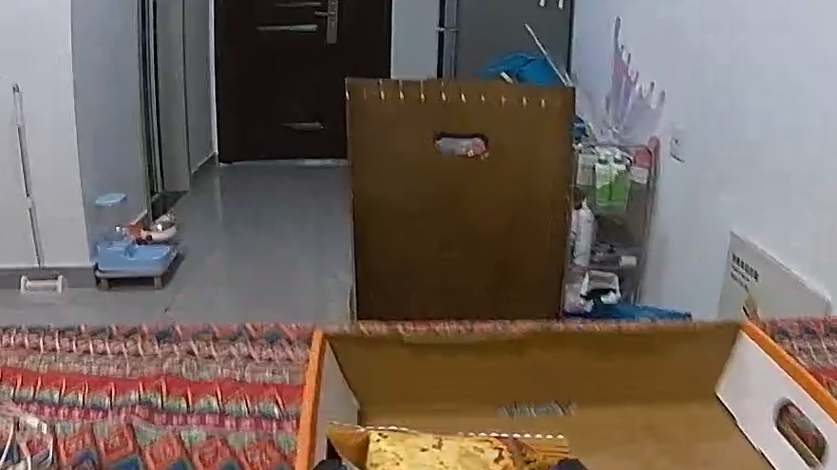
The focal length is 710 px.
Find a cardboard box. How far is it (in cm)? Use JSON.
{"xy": [459, 168], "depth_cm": 117.6}
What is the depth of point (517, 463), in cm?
14.8
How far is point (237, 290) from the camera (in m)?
2.63
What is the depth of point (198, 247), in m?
3.03
